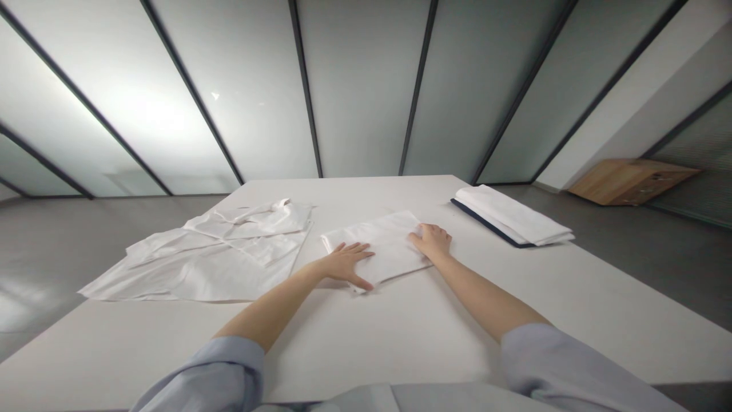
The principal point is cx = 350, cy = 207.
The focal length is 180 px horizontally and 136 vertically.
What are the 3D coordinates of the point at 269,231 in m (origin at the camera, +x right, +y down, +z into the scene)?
(-0.257, 0.102, 0.566)

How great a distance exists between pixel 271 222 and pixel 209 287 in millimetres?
259

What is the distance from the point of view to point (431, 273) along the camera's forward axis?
42.3 centimetres

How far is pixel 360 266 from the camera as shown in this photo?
17.25 inches

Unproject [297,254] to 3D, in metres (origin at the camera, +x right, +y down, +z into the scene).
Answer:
(-0.145, 0.172, 0.491)

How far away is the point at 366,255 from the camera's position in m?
0.461

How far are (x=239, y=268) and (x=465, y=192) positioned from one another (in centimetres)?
77.7

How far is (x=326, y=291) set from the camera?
38.9 cm

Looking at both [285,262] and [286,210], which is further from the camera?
[286,210]

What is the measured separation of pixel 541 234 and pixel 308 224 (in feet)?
2.295

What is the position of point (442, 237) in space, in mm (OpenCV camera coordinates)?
(250, 109, 482)

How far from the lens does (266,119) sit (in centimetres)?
181.1

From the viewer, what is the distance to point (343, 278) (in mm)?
366

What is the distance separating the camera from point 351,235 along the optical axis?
1.742ft

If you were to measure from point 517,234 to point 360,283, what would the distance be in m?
0.505

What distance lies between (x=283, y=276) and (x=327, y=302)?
13.8 cm

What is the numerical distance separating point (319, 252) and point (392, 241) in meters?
0.210

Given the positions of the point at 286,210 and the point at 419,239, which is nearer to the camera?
the point at 419,239

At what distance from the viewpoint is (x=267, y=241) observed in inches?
21.05

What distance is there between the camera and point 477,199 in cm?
62.1
